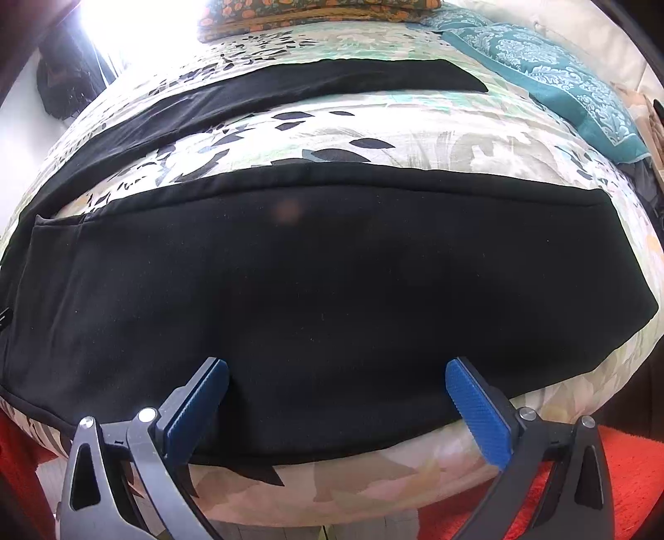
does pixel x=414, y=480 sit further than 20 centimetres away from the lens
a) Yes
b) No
b) No
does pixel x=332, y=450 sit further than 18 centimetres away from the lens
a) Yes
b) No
b) No
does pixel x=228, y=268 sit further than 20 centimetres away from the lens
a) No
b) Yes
a) No
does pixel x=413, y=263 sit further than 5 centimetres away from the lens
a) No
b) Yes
b) Yes
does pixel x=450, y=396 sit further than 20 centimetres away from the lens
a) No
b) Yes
a) No
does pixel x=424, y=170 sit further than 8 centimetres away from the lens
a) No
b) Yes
b) Yes
